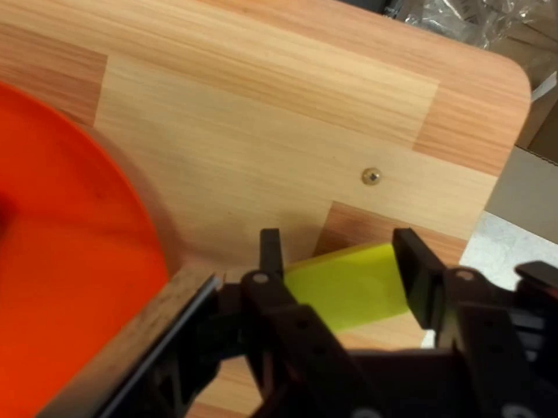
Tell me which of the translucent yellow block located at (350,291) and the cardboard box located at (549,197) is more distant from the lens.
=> The cardboard box.
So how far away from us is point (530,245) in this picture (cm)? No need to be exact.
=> Approx. 73 cm.
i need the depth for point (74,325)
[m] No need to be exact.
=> Approx. 0.20 m.
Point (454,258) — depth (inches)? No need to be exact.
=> Approx. 8 in.
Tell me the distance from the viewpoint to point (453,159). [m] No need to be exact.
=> Approx. 0.19 m.
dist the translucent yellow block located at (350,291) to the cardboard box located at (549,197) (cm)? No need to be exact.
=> Approx. 40 cm.
